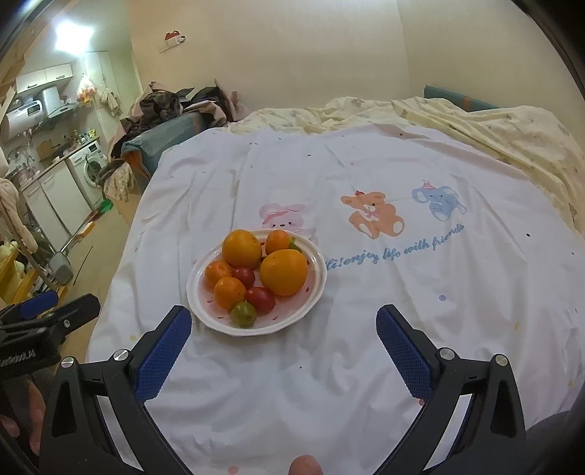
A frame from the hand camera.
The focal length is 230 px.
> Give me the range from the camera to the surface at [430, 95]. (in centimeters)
In this image, the depth of the surface at [430, 95] is roughly 98.3 cm.
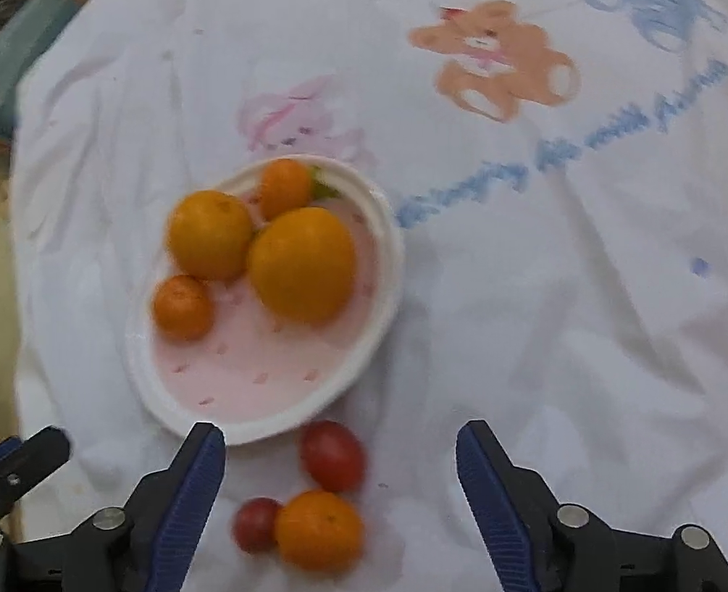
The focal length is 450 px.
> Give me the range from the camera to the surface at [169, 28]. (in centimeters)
In this image, the depth of the surface at [169, 28] is roughly 48.1 cm.
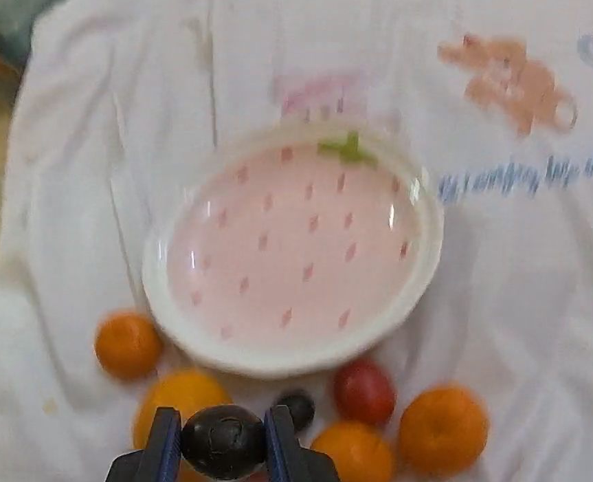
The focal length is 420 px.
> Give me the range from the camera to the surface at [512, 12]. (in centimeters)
In this image, the depth of the surface at [512, 12] is roughly 36.2 cm.
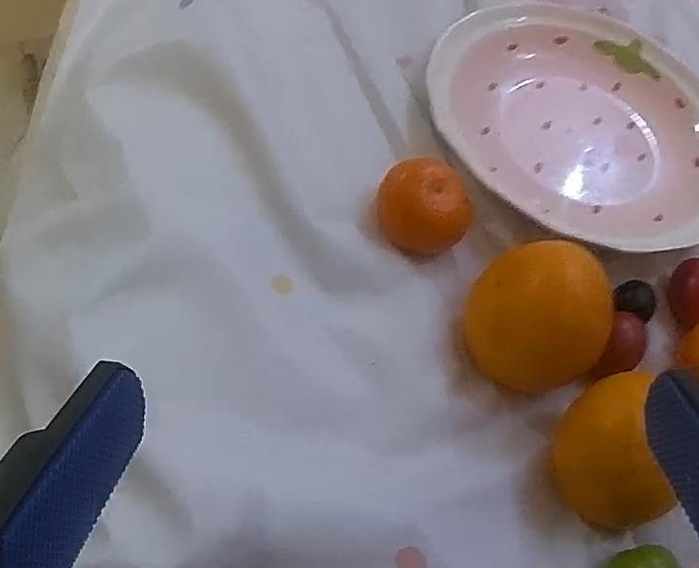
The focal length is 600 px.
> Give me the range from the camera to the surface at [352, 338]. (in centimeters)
In this image, the depth of the surface at [352, 338] is roughly 24.2 cm.
